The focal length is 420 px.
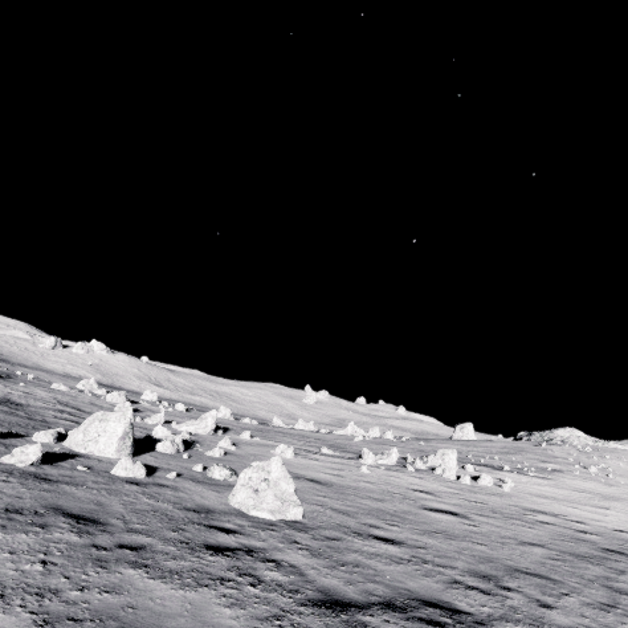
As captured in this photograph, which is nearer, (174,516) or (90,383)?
(174,516)

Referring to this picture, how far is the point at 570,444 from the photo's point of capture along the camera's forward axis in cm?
4681

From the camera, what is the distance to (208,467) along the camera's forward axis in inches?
544

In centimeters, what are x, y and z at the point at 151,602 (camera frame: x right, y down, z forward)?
(-180, 327, 470)

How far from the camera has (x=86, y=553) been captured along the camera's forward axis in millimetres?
5657

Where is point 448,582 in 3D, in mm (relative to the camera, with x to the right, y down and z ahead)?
(2466, 4929, 7222)

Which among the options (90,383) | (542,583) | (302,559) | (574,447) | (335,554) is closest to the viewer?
(302,559)

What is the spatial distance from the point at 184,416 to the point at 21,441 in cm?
1949

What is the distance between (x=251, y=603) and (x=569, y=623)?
5336mm

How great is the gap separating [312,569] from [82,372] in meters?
70.6

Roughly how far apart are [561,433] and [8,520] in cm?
5908

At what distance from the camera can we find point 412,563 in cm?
788

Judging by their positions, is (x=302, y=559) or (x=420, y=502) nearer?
(x=302, y=559)

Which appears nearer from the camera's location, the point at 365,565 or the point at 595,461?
the point at 365,565

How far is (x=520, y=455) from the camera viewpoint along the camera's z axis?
35296 mm

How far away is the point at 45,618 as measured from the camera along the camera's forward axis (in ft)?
13.2

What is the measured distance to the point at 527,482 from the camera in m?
23.6

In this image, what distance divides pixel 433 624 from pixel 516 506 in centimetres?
1384

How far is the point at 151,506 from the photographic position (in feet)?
27.4

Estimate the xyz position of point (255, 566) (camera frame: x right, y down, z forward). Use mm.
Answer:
(-878, 3904, 6316)

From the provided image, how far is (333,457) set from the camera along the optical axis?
865 inches

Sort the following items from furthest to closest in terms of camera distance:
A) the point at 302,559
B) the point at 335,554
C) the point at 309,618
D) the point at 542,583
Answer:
the point at 542,583, the point at 335,554, the point at 302,559, the point at 309,618

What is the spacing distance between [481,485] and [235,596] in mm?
18798
